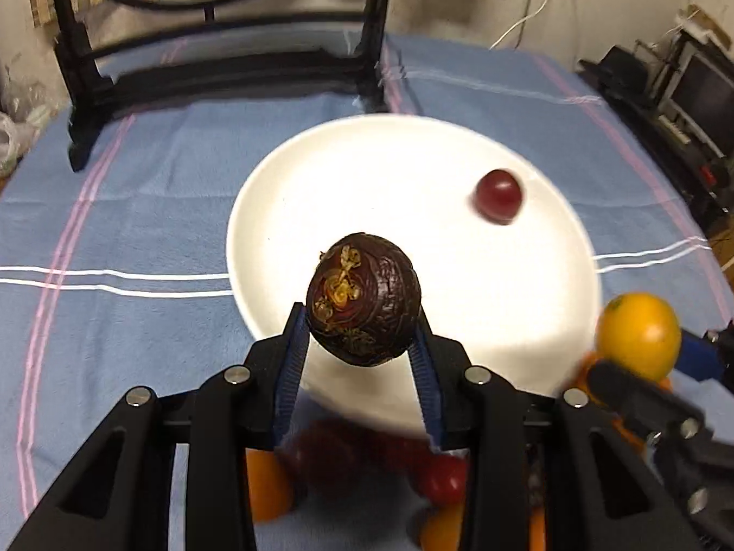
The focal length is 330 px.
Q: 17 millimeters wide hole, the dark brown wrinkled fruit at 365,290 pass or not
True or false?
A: false
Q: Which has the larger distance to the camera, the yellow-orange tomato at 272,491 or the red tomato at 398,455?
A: red tomato
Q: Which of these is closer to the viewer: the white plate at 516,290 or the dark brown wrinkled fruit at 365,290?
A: dark brown wrinkled fruit
